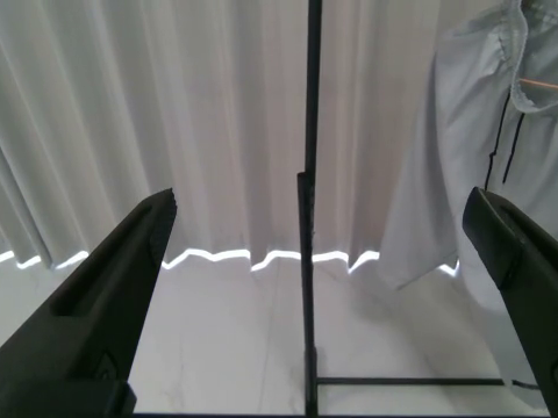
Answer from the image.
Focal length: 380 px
Looking at the spot at pixel (x=478, y=354) and the spot at pixel (x=331, y=208), the one further back is the spot at pixel (x=331, y=208).
The real-world distance between the spot at pixel (x=240, y=139) and the spot at pixel (x=79, y=93) is approximately 0.57 m.
The estimated distance from the spot at pixel (x=148, y=345) to the spot at pixel (x=331, y=208) is 0.86 m.
In this image, the depth of the spot at pixel (x=546, y=33) is roughly 0.58 m.
